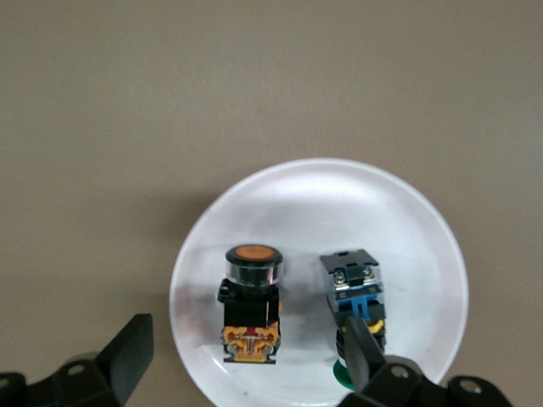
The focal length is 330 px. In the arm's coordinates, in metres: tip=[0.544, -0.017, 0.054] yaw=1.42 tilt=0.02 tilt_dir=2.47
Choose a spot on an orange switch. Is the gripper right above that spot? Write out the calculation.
Orange switch: pixel (251, 303)
Going straight down, the gripper lands at: (253, 305)
Offset right in the image ≈ -0.001 m
Offset up in the image ≈ 0.001 m
Image right, in the arm's axes = (cos(yaw), sin(yaw)) = (cos(1.42), sin(1.42)) = (0.150, 0.989)
Image up, in the arm's axes = (-sin(yaw), cos(yaw)) = (-0.989, 0.150)
Move = offset right × image right + offset up × image up = -0.001 × (0.150, 0.989) + 0.001 × (-0.989, 0.150) = (-0.001, -0.001) m
New position = tip + move = (0.544, -0.017) + (-0.001, -0.001) = (0.543, -0.018) m
Length of the move = √((-0.001)² + (-0.001)²) = 0.001 m
Lined up (within 0.02 m)? 0.001 < 0.02, so yes
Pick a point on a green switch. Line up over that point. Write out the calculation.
Green switch: pixel (356, 305)
Going straight down, the gripper lands at: (253, 305)
Offset right in the image ≈ 0.059 m
Offset up in the image ≈ -0.001 m
Image right, in the arm's axes = (cos(yaw), sin(yaw)) = (cos(1.42), sin(1.42)) = (0.150, 0.989)
Image up, in the arm's axes = (-sin(yaw), cos(yaw)) = (-0.989, 0.150)
Move = offset right × image right + offset up × image up = 0.059 × (0.150, 0.989) + (-0.001) × (-0.989, 0.150) = (0.010, 0.058) m
New position = tip + move = (0.544, -0.017) + (0.010, 0.058) = (0.554, 0.041) m
Length of the move = √(0.010² + 0.058²) = 0.059 m
Already lined up (within 0.02 m)? 0.059 ≥ 0.02, so no
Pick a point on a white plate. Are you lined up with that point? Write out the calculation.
White plate: pixel (407, 220)
Going straight down, the gripper lands at: (253, 305)
Offset right in the image ≈ 0.098 m
Offset up in the image ≈ 0.043 m
Image right, in the arm's axes = (cos(yaw), sin(yaw)) = (cos(1.42), sin(1.42)) = (0.150, 0.989)
Image up, in the arm's axes = (-sin(yaw), cos(yaw)) = (-0.989, 0.150)
Move = offset right × image right + offset up × image up = 0.098 × (0.150, 0.989) + 0.043 × (-0.989, 0.150) = (-0.028, 0.103) m
New position = tip + move = (0.544, -0.017) + (-0.028, 0.103) = (0.516, 0.086) m
Length of the move = √((-0.028)² + 0.103²) = 0.107 m
Lined up (within 0.02 m)? 0.107 ≥ 0.02, so no
